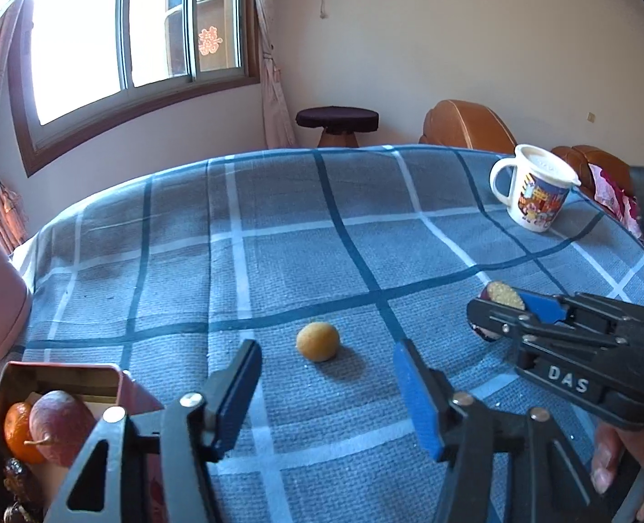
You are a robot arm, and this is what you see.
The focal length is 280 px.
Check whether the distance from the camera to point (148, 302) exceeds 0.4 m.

No

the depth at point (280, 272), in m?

About 0.235 m

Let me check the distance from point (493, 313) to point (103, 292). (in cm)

About 33.5 cm

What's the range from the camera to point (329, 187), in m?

About 0.309 m

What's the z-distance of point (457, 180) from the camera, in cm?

About 33.7 cm

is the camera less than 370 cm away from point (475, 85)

Yes

